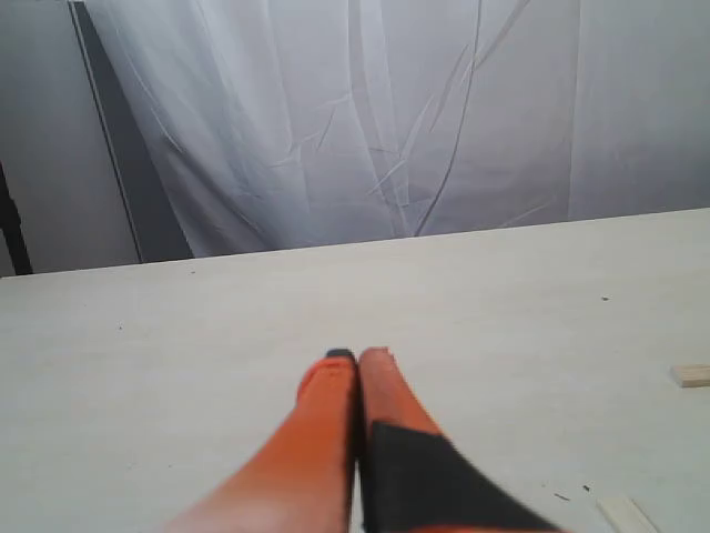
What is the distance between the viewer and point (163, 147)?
900mm

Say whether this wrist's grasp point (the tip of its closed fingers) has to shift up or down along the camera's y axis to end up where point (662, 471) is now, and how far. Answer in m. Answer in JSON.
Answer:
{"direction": "down", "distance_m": 0.114}

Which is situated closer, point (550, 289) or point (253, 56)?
point (550, 289)

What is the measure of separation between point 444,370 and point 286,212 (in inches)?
19.42

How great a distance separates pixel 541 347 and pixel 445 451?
17.09 inches

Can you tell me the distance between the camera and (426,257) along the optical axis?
0.668 m

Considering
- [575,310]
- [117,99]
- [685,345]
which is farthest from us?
[117,99]

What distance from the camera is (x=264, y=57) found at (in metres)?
0.774

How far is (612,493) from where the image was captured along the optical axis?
33.9 centimetres

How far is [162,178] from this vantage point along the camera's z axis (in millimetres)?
944

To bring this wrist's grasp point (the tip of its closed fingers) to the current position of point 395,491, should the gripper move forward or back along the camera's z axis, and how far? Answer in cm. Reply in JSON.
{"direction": "back", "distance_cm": 5.2}

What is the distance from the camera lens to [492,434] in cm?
39.1

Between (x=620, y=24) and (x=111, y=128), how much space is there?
30.94 inches

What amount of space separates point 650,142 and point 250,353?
668mm

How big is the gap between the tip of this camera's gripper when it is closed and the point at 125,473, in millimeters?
339

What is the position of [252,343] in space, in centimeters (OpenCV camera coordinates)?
(-9.7, 9.8, 52.6)

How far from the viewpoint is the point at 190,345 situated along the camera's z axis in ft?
1.743

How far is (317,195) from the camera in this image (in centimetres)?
87.0

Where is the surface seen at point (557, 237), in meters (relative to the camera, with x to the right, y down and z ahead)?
(0.257, -0.006, 0.691)

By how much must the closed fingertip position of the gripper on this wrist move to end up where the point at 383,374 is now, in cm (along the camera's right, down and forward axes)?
(0.4, -0.7, -1.8)

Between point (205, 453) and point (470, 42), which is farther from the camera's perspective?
point (470, 42)

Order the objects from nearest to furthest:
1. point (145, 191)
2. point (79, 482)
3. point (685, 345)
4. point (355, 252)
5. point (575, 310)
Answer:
point (79, 482), point (685, 345), point (575, 310), point (355, 252), point (145, 191)

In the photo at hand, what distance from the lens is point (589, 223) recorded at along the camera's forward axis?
723mm

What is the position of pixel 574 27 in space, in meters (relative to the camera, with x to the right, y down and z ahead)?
(0.295, -0.287, 0.738)

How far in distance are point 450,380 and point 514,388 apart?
0.162ft

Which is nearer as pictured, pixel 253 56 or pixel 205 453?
pixel 205 453

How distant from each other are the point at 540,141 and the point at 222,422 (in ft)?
2.014
